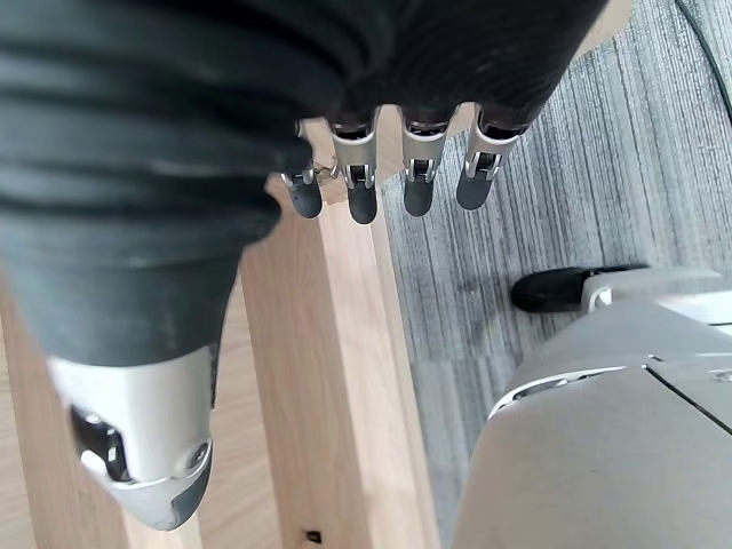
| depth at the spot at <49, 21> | 3.4 centimetres |
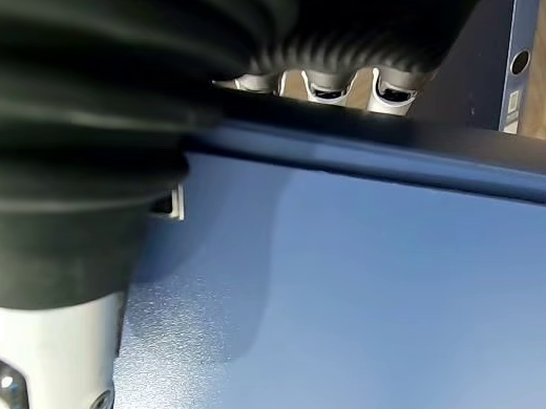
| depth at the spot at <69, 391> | 7.9 centimetres |
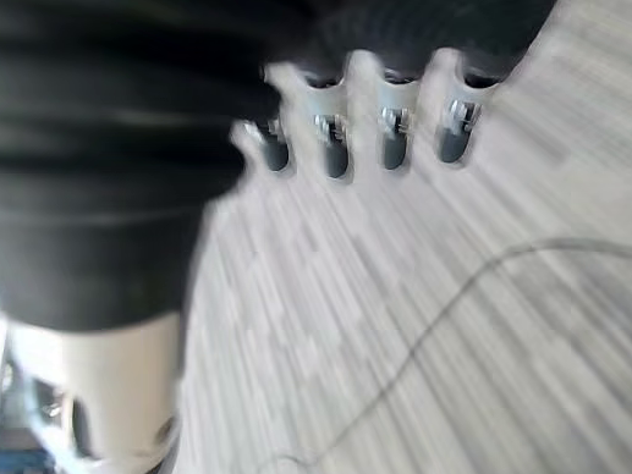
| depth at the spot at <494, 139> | 78.9 centimetres |
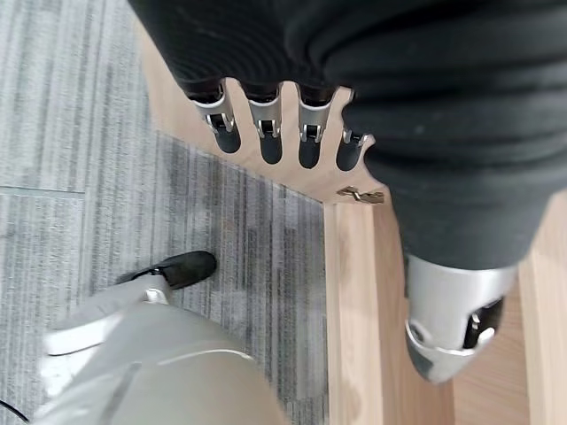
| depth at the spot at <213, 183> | 60.9 centimetres |
